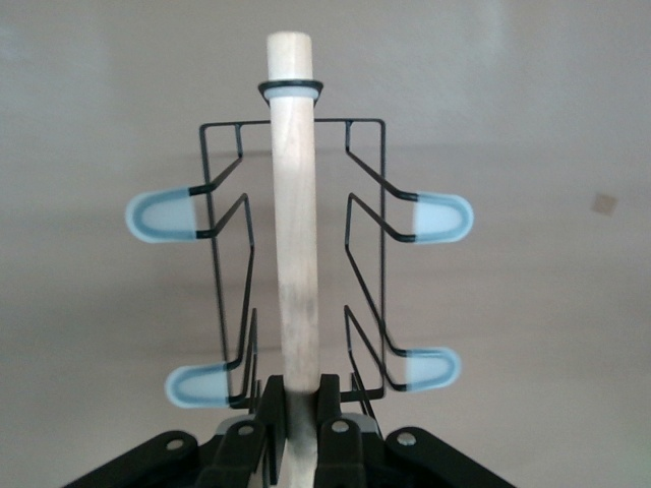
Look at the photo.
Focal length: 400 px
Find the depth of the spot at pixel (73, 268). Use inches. Close to 18.5 in.
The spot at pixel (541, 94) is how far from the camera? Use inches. Maybe 17.9 in.
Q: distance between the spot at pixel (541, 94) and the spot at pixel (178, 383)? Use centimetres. Estimated: 48.8 cm.
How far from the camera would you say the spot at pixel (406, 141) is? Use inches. The spot at pixel (406, 141) sits about 18.0 in away.
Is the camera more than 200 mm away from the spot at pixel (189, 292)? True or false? true
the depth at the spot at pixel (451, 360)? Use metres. I'd say 0.165 m.
